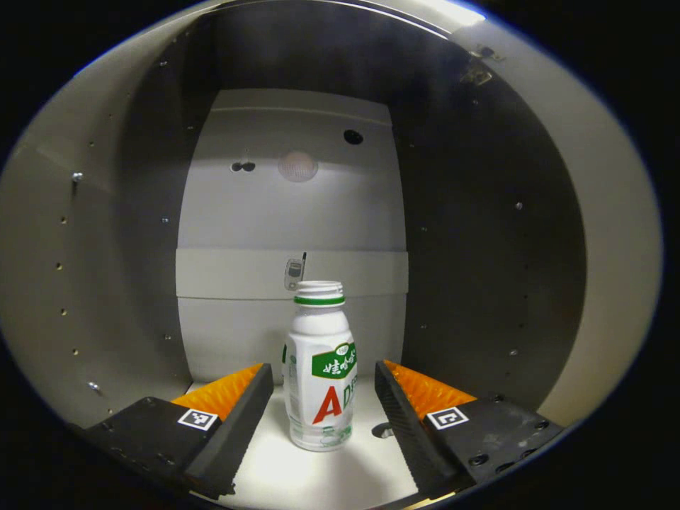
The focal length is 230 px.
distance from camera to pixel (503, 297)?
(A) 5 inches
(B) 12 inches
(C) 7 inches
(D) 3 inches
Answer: (C)
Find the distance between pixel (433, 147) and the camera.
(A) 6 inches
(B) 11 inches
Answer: (B)
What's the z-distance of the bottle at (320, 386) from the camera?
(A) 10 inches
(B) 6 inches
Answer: (B)
